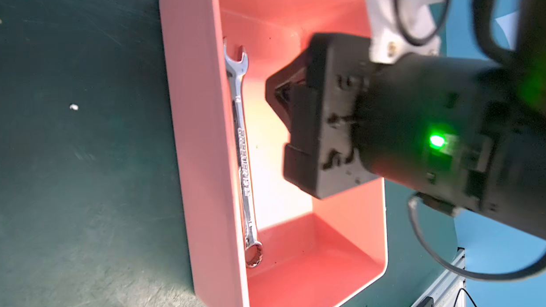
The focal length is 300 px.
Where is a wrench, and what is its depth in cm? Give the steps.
Position in the image: (237, 68)
Opposite edges: (236, 60), (257, 264)
Span in the image = sqrt((257 - 236)**2 + (264 - 60)**2) = 205 px
Physical span ~ 16.4 cm
Depth = focal length * physical span / span in the image = 300 * 16.4 / 205 = 24.0 cm
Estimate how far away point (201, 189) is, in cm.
18.2
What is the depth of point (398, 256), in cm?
45.3
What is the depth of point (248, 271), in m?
0.256
